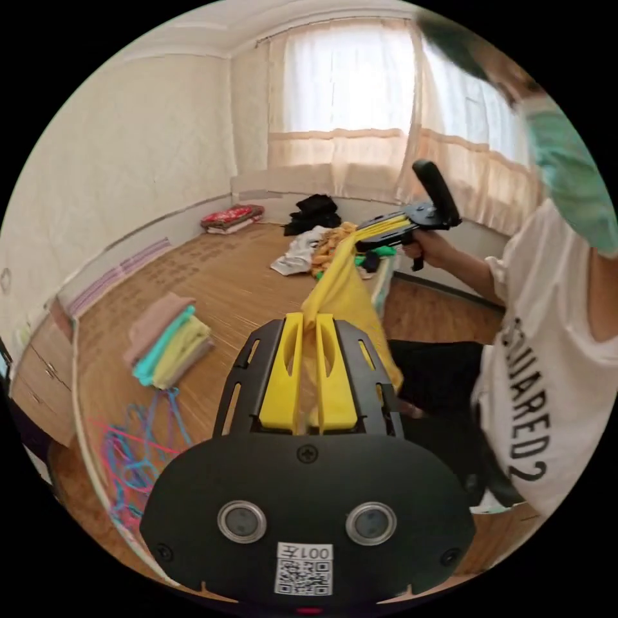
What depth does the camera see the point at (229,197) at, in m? 1.670 m.
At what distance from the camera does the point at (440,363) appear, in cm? It's about 34.8 cm away.
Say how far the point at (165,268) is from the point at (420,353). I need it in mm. Roughly 1514 mm in a straight line.
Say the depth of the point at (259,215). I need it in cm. Around 161.9 cm.
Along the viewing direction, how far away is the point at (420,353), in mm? Somewhere near 393 mm.
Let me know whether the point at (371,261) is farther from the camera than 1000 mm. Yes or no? No.
